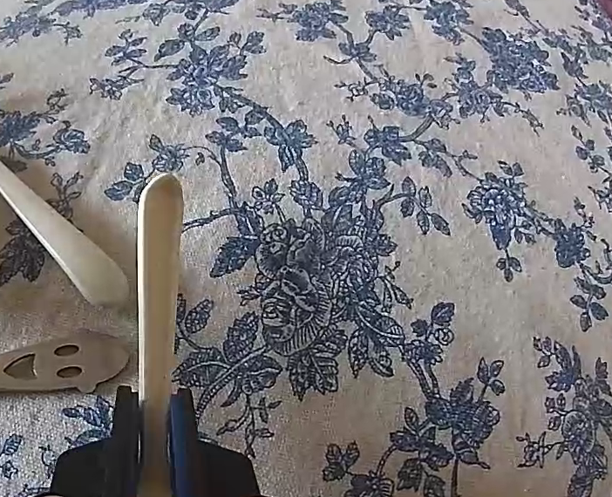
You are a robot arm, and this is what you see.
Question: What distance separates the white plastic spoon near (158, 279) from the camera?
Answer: It's 13.1 cm away.

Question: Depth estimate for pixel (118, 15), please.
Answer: It's about 24.7 cm away.

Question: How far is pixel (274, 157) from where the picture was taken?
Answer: Approximately 19.9 cm.

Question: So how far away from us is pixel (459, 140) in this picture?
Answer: It's 22.4 cm away.

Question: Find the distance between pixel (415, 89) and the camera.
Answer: 24.1 cm.

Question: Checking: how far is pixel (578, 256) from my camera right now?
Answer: 19.9 cm or so.

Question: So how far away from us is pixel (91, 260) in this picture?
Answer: Around 15.2 cm.

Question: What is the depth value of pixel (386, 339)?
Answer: Close to 16.3 cm.

